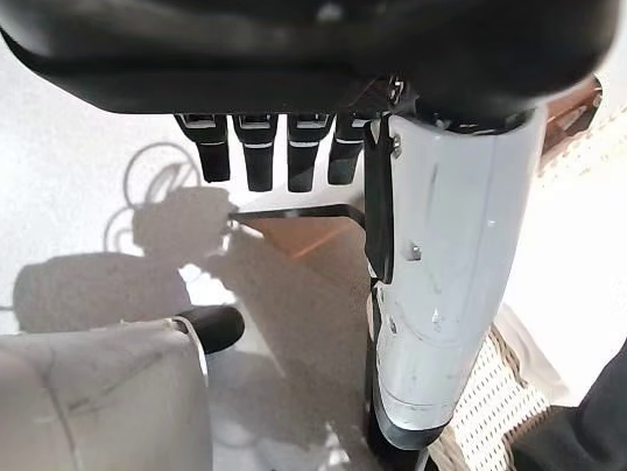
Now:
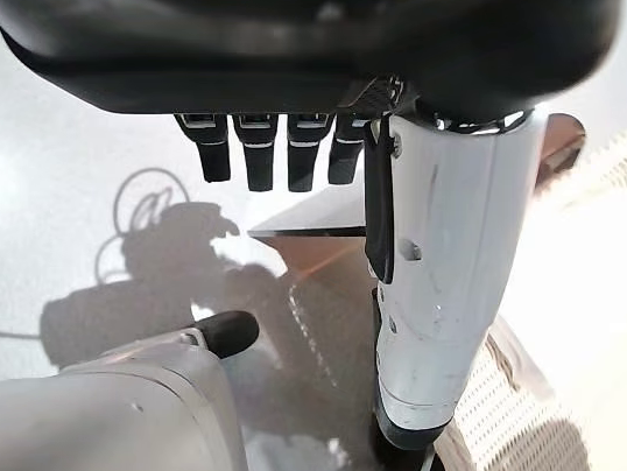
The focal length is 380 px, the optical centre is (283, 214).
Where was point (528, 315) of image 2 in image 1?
[538, 302]
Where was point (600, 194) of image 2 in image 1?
[622, 160]
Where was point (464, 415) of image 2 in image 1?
[463, 415]
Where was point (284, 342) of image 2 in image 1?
[273, 330]
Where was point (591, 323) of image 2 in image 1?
[610, 310]
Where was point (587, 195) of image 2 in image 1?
[608, 162]
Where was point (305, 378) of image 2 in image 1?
[295, 368]
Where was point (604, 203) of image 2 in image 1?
[626, 171]
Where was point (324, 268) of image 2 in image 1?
[314, 252]
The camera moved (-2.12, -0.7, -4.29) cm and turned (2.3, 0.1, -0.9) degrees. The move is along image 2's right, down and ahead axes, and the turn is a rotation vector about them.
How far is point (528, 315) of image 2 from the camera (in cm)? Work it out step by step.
In image 1: (538, 302)
Lens distortion: small
With the camera's turn undone = (538, 302) rotated by (-2.3, -0.1, 0.9) degrees = (538, 322)
Shift in x = 538 - 528 = 10 px
Pixels from centre = 538 - 283 = 255 px
Depth = (focal length · move right - pixels from centre · move ahead) / shift = (380 · (-2.12) - 255 · (-4.29)) / 10 = (-805.6 - (-1093.95)) / 10 = 288.35 / 10 = 28.8 cm
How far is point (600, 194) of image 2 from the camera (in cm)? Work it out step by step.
In image 1: (622, 160)
Lens distortion: small
With the camera's turn undone = (622, 160) rotated by (-2.3, -0.1, 0.9) degrees = (620, 181)
Shift in x = 620 - 600 = 20 px
Pixels from centre = 620 - 283 = 337 px
Depth = (focal length · move right - pixels from centre · move ahead) / shift = (380 · (-2.12) - 337 · (-4.29)) / 20 = (-805.6 - (-1445.73)) / 20 = 640.13 / 20 = 32.0 cm
